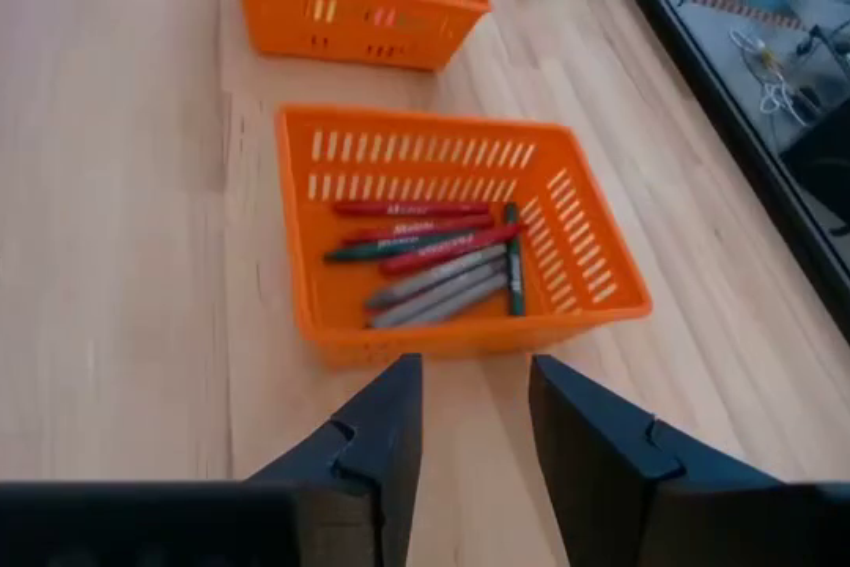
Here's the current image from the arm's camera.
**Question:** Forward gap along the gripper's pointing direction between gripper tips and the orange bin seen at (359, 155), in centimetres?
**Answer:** around 15.9 centimetres

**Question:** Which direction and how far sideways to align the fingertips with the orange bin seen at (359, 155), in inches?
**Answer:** 1.8 inches to the left

